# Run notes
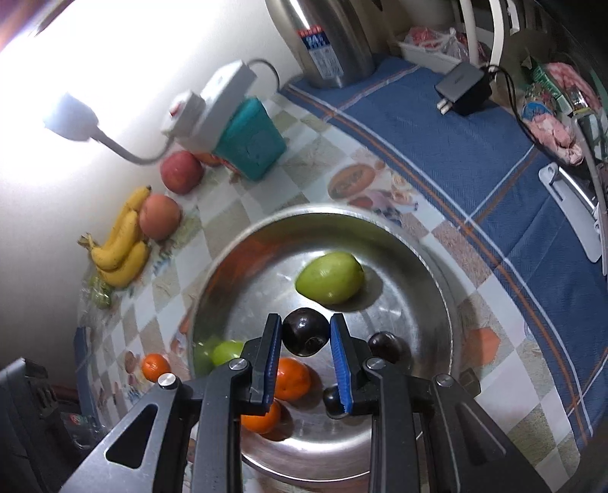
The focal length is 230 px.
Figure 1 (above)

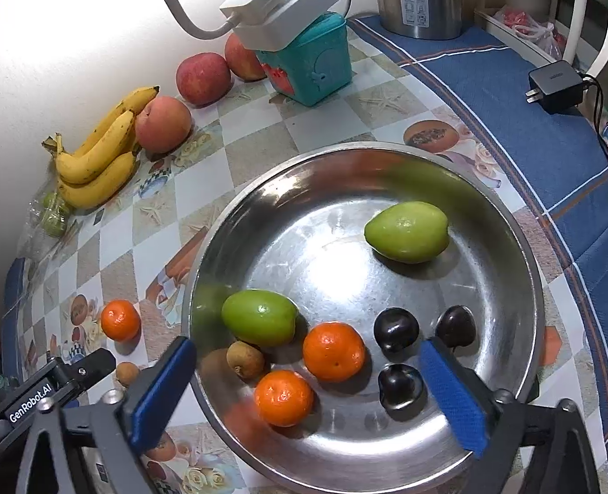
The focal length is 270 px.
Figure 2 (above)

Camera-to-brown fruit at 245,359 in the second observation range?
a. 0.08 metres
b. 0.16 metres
b

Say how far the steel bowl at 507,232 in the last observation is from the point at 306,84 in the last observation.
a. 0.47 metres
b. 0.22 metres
b

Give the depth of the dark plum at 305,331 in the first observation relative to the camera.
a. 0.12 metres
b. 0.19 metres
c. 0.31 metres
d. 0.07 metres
a

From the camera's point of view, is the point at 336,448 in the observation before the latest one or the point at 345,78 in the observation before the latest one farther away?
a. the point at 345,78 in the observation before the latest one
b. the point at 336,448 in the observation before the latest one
a

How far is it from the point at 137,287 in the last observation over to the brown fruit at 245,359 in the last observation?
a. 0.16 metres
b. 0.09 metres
a

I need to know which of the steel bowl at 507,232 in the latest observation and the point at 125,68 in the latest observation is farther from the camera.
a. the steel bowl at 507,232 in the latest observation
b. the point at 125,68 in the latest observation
b

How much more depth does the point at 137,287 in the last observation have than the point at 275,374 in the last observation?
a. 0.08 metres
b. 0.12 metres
a

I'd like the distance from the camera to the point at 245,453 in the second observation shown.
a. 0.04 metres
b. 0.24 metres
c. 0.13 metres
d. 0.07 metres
c

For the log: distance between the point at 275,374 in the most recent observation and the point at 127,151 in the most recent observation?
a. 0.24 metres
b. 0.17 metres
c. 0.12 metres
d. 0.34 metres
d

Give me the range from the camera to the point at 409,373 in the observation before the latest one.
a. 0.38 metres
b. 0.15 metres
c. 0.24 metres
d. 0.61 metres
b

